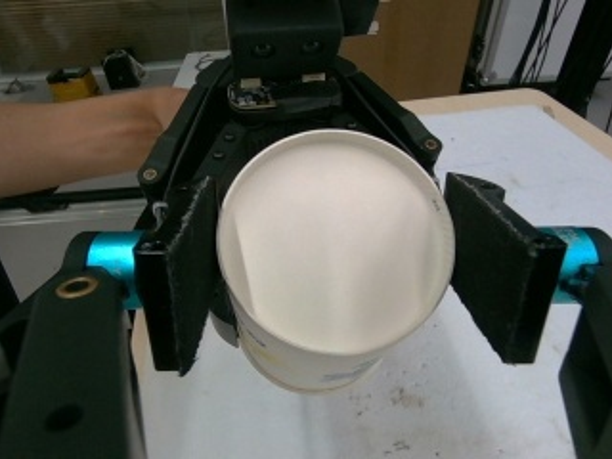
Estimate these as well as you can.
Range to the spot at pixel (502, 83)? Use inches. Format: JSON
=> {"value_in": 76}
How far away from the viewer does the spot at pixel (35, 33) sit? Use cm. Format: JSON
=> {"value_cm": 228}
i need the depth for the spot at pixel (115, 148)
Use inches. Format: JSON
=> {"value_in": 12}
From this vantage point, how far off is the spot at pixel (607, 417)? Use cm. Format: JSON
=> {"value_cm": 6}
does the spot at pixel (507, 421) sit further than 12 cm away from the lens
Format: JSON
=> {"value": true}
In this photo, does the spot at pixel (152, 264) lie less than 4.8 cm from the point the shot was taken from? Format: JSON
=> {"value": false}
